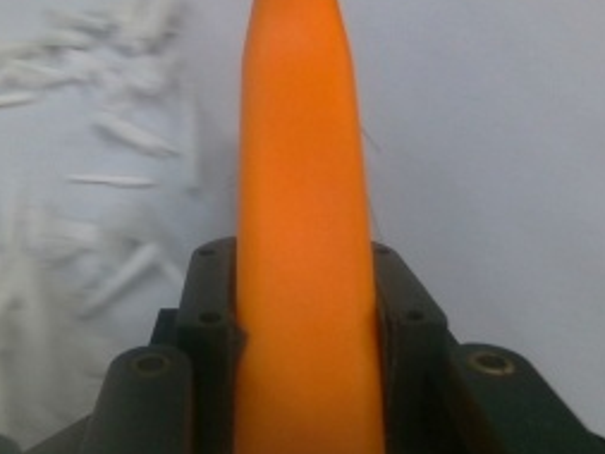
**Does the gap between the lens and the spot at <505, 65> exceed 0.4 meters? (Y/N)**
N

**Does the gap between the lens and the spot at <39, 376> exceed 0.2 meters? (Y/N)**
N

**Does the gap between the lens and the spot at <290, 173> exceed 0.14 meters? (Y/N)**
N

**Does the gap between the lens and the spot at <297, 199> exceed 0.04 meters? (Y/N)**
Y

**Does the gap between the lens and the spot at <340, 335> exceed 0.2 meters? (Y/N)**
N

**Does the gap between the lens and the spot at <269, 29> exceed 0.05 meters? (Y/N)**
Y

